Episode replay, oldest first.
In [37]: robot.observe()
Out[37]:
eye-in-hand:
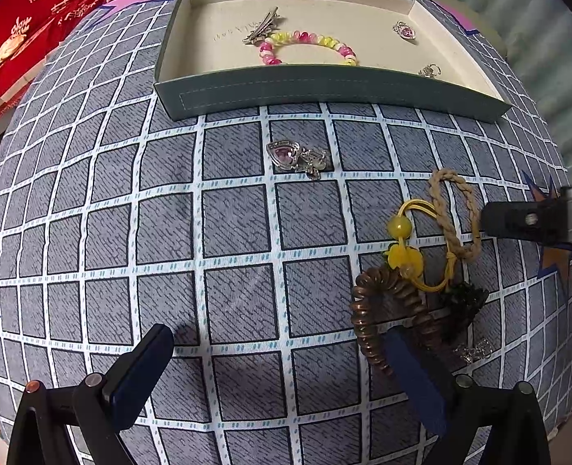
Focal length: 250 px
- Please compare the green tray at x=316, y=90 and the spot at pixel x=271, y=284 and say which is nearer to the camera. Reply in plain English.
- The closer one is the spot at pixel x=271, y=284.
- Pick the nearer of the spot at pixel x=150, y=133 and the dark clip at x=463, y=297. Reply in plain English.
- It's the dark clip at x=463, y=297.
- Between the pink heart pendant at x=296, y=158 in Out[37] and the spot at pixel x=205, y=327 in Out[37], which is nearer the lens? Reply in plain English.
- The nearer one is the spot at pixel x=205, y=327 in Out[37].
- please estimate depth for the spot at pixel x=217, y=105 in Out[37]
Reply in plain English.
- About 13.9 cm from the camera.
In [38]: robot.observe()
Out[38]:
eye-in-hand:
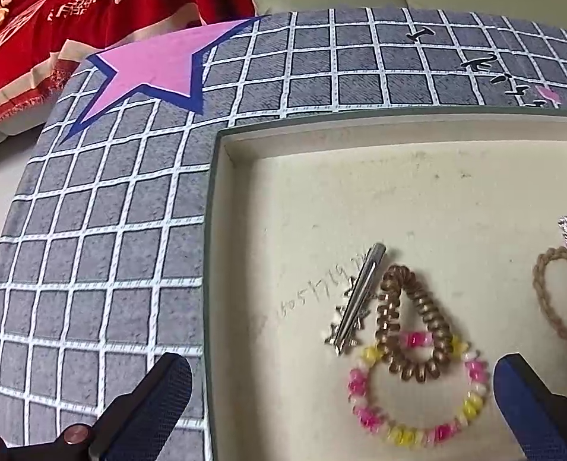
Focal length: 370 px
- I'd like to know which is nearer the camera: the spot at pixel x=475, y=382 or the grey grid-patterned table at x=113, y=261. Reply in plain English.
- The spot at pixel x=475, y=382, by the look of it.
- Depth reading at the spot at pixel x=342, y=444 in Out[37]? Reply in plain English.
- Maybe 9.9 cm.
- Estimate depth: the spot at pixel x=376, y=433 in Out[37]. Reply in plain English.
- The camera is 10.1 cm from the spot at pixel x=376, y=433 in Out[37].
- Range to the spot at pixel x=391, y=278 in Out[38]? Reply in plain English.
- 17.9 cm, roughly.
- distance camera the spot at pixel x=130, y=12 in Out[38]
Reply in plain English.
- Depth: 65.4 cm.
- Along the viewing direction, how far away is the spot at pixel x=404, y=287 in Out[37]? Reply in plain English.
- 11.7 cm from the camera.
